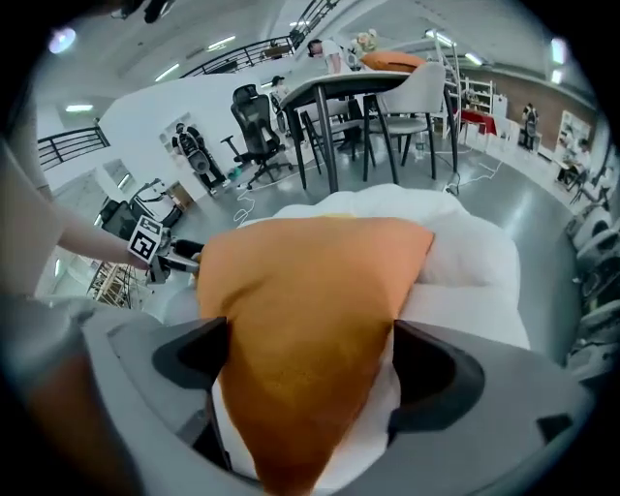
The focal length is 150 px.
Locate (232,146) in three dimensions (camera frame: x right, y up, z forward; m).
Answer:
(-0.939, 1.310, 1.514)

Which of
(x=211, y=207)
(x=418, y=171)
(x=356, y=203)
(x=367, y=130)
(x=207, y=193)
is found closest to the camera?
(x=356, y=203)

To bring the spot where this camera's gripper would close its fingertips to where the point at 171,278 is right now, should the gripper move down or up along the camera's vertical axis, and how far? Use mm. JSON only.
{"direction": "down", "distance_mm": 267}

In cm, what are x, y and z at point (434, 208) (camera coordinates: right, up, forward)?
(33.7, 10.9, 30.8)

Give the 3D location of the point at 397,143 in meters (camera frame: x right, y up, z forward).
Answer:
(1.130, 1.326, 1.417)

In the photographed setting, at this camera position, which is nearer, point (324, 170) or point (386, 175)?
point (386, 175)

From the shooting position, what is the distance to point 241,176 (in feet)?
8.651

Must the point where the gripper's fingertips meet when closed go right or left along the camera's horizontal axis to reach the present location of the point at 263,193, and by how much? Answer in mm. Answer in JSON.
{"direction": "left", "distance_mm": 510}

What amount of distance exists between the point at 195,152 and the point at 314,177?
2476mm

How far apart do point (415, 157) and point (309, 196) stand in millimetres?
1154

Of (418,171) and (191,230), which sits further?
(191,230)

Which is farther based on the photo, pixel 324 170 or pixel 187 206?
pixel 187 206

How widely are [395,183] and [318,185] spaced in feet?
2.410

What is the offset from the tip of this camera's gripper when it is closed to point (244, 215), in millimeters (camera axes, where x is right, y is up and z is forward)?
(-658, 420, 1361)

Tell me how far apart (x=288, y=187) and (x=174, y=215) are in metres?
2.868

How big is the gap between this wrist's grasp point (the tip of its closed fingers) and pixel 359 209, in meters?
0.491

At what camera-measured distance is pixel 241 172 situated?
114.11 inches

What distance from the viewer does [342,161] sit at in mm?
1504

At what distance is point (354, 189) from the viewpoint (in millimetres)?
1106

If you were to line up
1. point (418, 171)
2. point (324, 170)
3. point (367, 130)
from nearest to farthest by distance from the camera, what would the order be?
point (367, 130) → point (418, 171) → point (324, 170)

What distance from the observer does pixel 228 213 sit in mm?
1676

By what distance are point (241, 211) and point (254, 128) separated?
3.108 ft

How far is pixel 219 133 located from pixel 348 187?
3591 millimetres

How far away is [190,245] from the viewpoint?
0.340 metres

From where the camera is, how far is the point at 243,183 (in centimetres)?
218.2

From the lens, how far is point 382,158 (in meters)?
1.295

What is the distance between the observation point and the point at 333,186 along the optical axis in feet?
2.290
